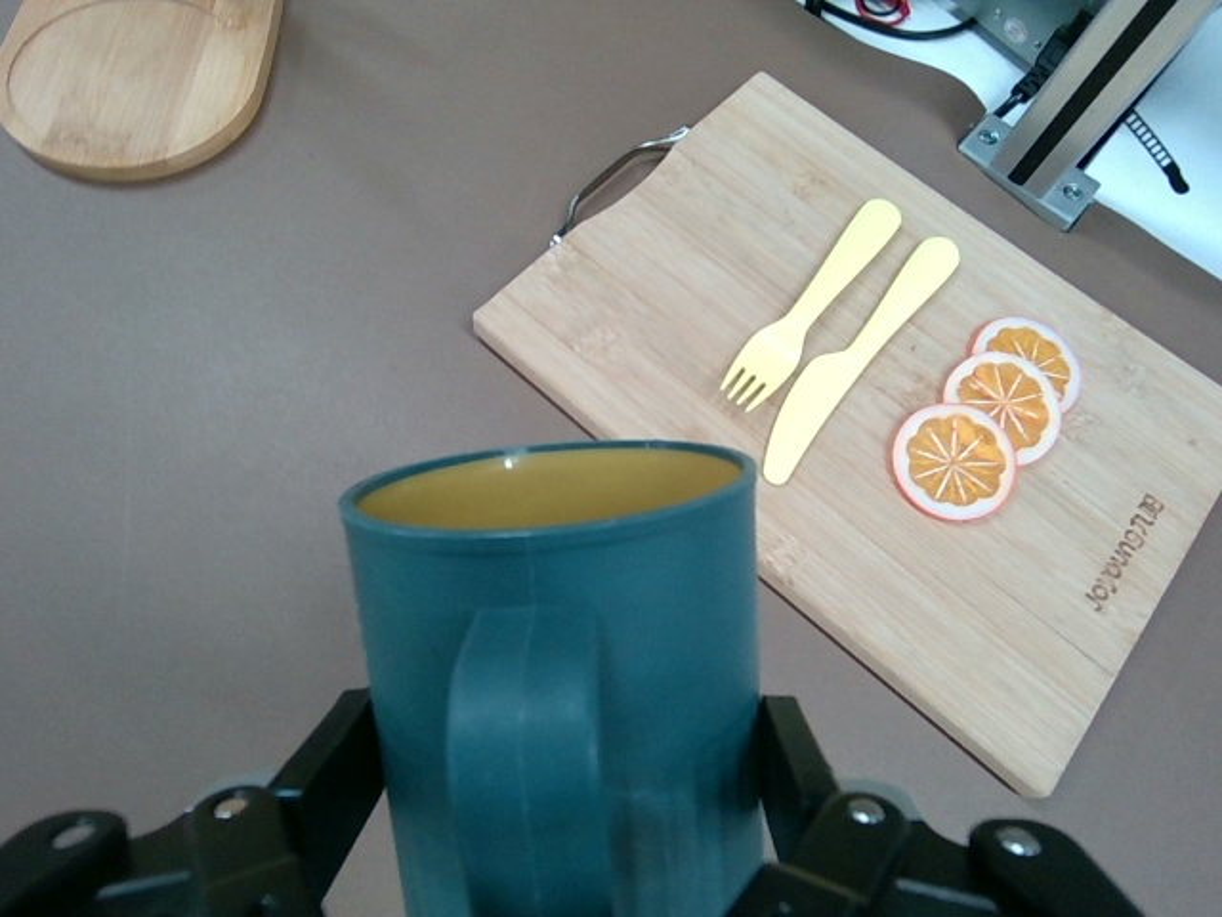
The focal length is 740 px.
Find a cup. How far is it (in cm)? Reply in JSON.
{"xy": [558, 593], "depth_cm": 11.2}
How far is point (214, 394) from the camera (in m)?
0.349
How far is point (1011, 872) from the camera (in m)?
0.094
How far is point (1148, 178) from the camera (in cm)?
46.7
